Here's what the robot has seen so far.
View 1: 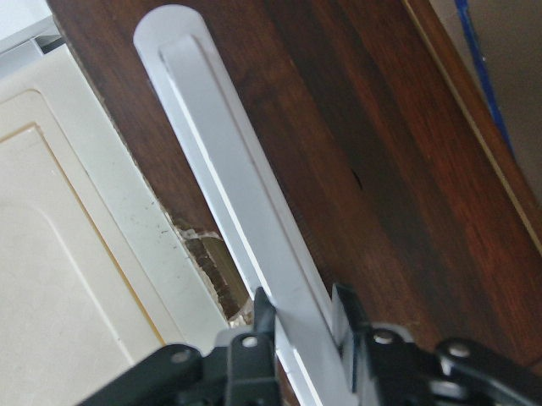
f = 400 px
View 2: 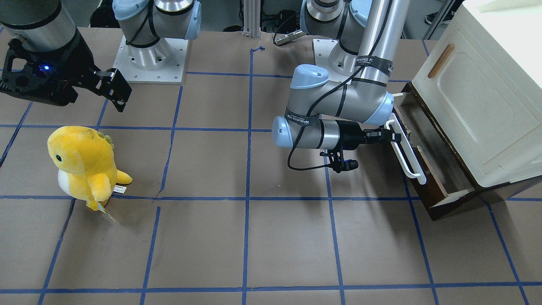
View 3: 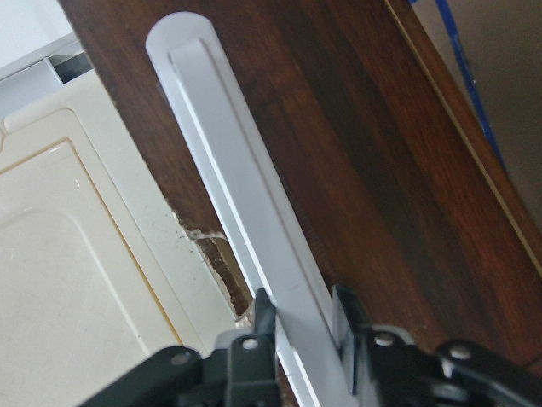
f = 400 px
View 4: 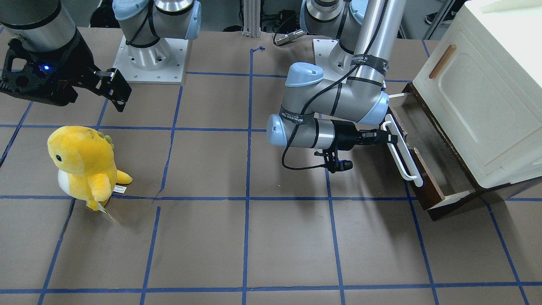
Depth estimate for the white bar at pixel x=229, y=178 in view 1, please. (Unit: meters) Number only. 0.15
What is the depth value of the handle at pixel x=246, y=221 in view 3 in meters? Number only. 0.15
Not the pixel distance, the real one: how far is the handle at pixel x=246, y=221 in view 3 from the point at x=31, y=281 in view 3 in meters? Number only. 0.19
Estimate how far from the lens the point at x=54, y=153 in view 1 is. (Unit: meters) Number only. 0.23
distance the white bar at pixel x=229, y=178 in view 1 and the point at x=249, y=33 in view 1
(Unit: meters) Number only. 0.13
